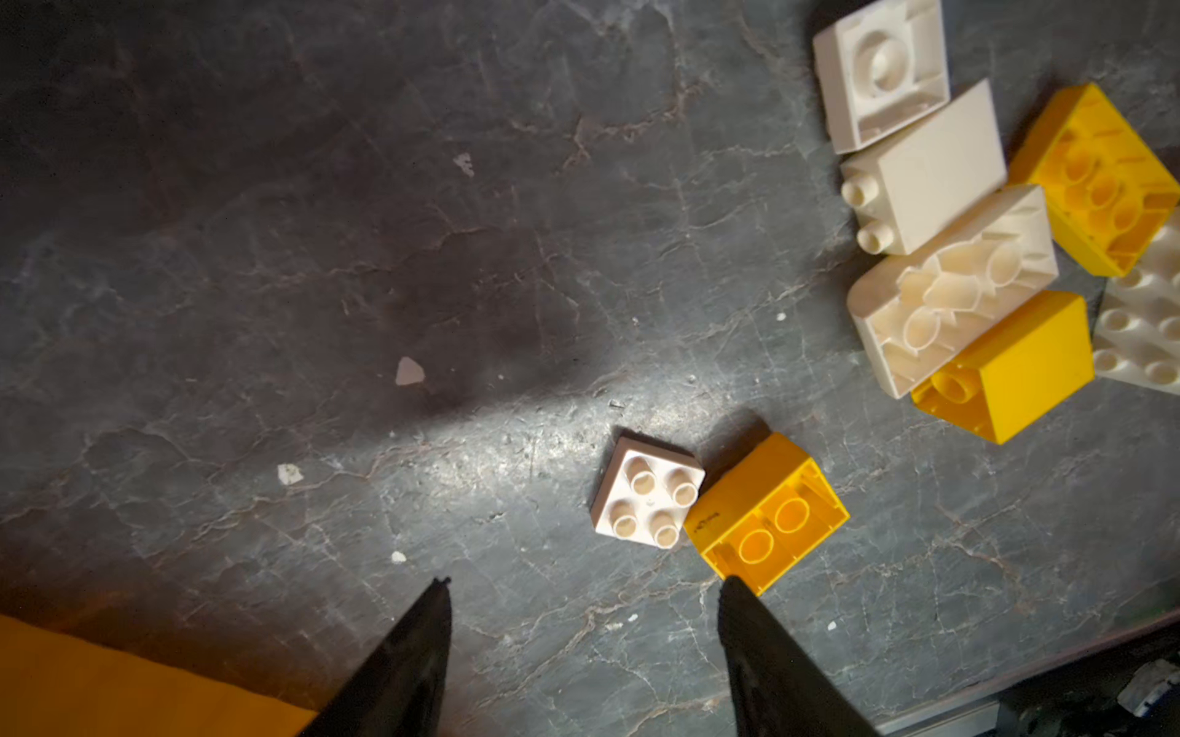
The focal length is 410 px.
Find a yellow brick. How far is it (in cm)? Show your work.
Position in the image: (1014, 374)
Opposite edges: (985, 333), (1045, 413)
Span in pixels = √((1045 − 985)² + (413 − 333)²) = 100 px
Real span ≈ 3.4 cm
Depth = focal length × real span / span in pixels = 410 × 3.4 / 100 = 13.9 cm
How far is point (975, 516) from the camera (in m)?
0.192
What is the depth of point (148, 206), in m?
0.104
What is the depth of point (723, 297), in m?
0.139
